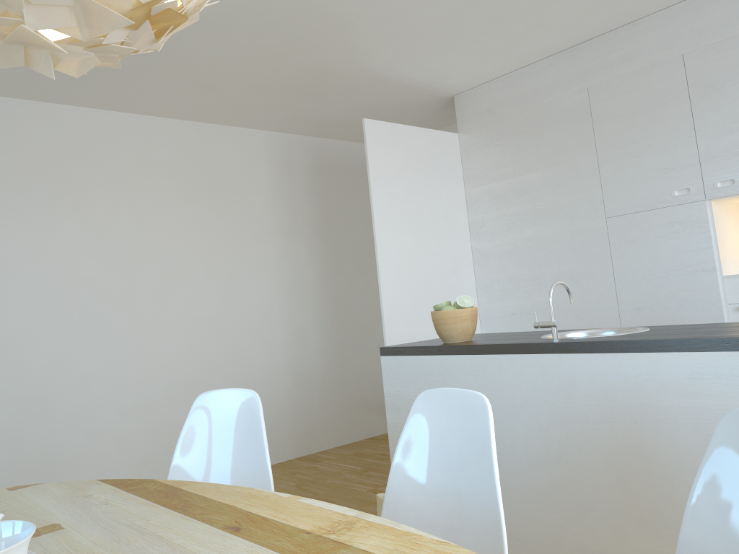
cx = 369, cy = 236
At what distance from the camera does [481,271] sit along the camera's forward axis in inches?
187

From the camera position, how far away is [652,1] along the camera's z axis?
11.9 feet

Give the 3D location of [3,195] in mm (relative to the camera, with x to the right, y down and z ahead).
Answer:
(-2302, -262, 4022)

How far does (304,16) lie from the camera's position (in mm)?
3397

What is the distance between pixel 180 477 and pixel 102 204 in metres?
2.74

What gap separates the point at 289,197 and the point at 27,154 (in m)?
2.04

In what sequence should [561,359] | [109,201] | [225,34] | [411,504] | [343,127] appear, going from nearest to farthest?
1. [411,504]
2. [561,359]
3. [225,34]
4. [109,201]
5. [343,127]

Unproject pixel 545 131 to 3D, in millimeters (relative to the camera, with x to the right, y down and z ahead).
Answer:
(1196, -716, 4348)

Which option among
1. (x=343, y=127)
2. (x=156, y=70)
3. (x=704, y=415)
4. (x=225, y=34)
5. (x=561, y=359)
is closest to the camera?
(x=704, y=415)

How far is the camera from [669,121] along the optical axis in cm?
372

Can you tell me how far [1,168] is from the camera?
4.04 m

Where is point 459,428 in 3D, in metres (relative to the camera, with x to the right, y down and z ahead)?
(0.23, 0.50, 1.65)

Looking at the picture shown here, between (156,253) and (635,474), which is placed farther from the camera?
(156,253)

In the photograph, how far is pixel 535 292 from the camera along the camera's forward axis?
4.40 m

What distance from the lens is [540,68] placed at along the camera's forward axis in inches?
172

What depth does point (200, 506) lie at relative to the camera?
1.44 m

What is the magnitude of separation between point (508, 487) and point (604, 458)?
1.43ft

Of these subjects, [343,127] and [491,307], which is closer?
[491,307]

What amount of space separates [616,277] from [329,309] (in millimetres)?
2499

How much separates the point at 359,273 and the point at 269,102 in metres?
1.88

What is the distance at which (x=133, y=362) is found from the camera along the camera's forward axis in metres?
4.39

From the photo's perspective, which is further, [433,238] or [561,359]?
[433,238]

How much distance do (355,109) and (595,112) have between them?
185cm
